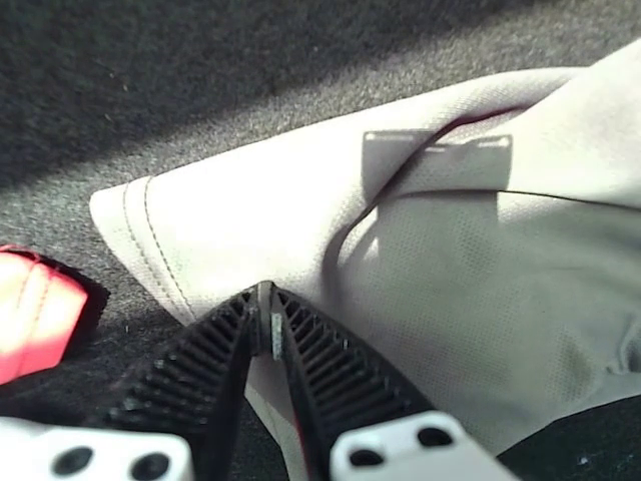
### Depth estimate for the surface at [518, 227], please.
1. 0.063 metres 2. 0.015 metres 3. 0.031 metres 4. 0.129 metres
4.

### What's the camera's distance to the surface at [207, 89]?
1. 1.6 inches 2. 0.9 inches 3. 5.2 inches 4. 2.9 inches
3.

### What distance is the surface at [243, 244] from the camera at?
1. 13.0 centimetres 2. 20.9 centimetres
1.

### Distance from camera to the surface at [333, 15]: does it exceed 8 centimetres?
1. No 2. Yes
2.

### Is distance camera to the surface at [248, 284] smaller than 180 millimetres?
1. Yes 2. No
1.

